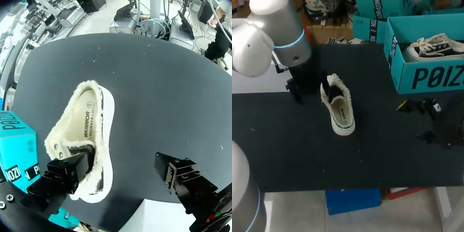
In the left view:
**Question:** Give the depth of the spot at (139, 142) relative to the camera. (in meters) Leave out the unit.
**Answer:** 0.191

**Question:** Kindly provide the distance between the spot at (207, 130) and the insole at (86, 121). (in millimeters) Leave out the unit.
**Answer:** 258

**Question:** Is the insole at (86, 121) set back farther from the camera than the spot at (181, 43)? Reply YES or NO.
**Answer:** NO.

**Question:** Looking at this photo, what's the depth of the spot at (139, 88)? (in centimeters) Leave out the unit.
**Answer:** 19.3

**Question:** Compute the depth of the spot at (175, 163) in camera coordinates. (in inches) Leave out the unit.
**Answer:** 2.7

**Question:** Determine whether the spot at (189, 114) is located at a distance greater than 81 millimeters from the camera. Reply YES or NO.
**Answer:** YES.

